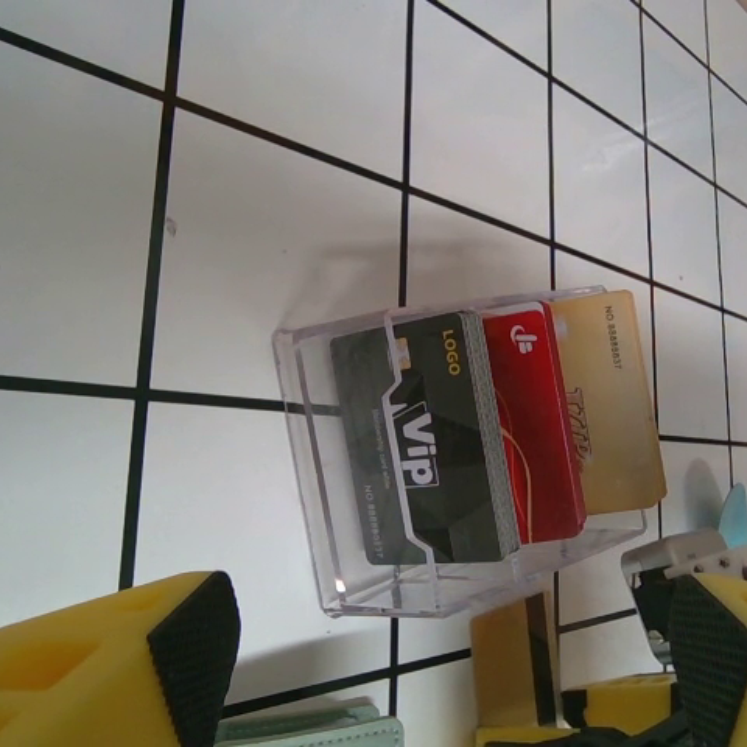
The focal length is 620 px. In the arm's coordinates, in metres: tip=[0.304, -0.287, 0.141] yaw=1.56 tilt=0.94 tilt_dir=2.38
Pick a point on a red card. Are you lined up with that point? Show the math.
Red card: pixel (522, 343)
Where the gripper would land if lowered vertically: (161, 539)
Offset right in the picture ~ 0.104 m
Offset up in the picture ~ 0.068 m
Picture right, in the arm's axes = (cos(yaw), sin(yaw)) = (cos(1.56), sin(1.56)) = (0.011, 1.000)
Picture up, in the arm's axes = (-sin(yaw), cos(yaw)) = (-1.000, 0.011)
Move = offset right * picture right + offset up * picture up = 0.104 * (0.011, 1.000) + 0.068 * (-1.000, 0.011) = (-0.067, 0.105) m
New position = tip + move = (0.304, -0.287) + (-0.067, 0.105) = (0.237, -0.182) m
Distance to move = sqrt((-0.067)**2 + 0.105**2) = 0.125 m
Lined up (within 0.02 m)? 0.125 >= 0.02, so no
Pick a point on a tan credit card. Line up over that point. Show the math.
Tan credit card: pixel (612, 419)
Where the gripper would land if lowered vertically: (161, 539)
Offset right in the picture ~ 0.143 m
Offset up in the picture ~ 0.042 m
Picture right, in the arm's axes = (cos(yaw), sin(yaw)) = (cos(1.56), sin(1.56)) = (0.011, 1.000)
Picture up, in the arm's axes = (-sin(yaw), cos(yaw)) = (-1.000, 0.011)
Move = offset right * picture right + offset up * picture up = 0.143 * (0.011, 1.000) + 0.042 * (-1.000, 0.011) = (-0.040, 0.143) m
New position = tip + move = (0.304, -0.287) + (-0.040, 0.143) = (0.264, -0.144) m
Distance to move = sqrt((-0.040)**2 + 0.143**2) = 0.148 m
Already lined up (within 0.02 m)? 0.148 >= 0.02, so no
